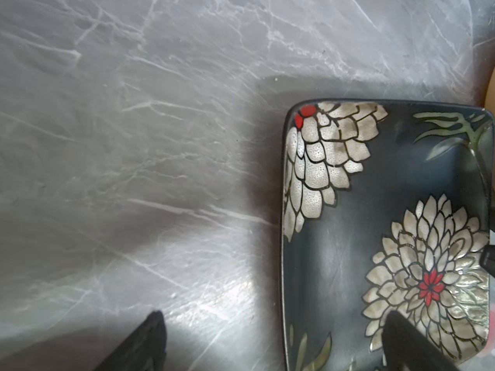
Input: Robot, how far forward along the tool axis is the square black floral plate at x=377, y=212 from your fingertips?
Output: That'd be 94 millimeters.
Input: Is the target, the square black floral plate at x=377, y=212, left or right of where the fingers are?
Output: Right for the square black floral plate at x=377, y=212.
